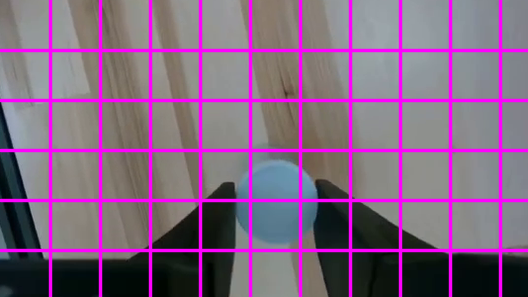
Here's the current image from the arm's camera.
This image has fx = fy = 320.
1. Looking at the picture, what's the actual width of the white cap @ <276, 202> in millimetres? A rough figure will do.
24
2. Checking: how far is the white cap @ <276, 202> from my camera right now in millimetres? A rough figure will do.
95
